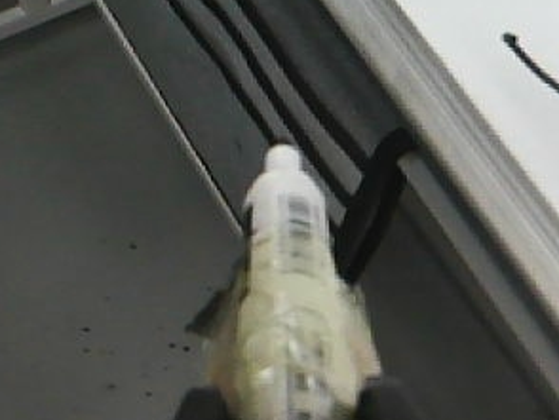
camera distance: pixel [263, 109] less than pixel [411, 86]? Yes or no?
No
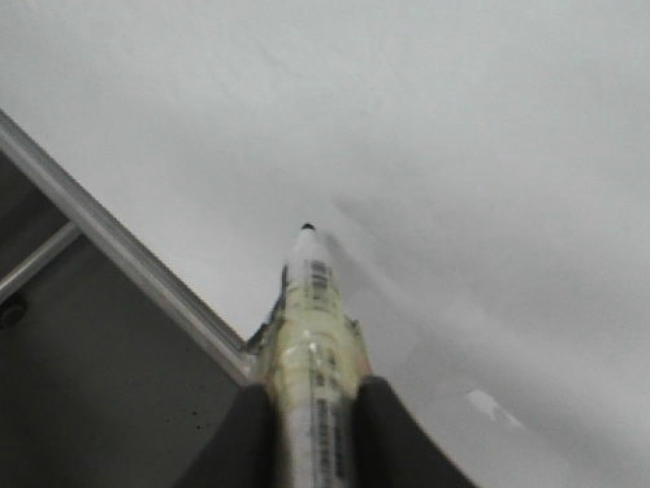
camera distance: pixel [555, 454] less than pixel [196, 440]? Yes or no?
Yes
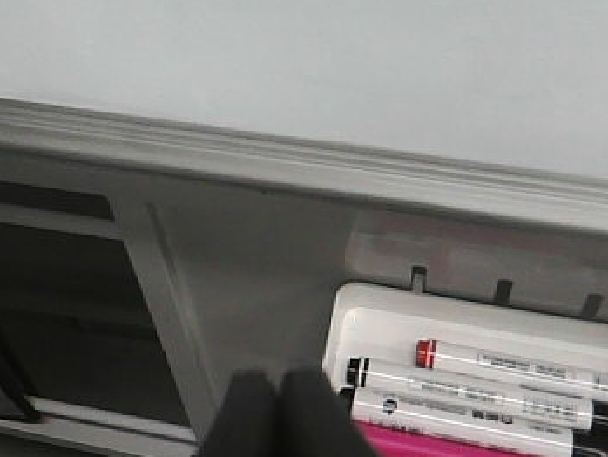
camera distance: pixel [2, 156] less than pixel [471, 452]? Yes or no?
Yes
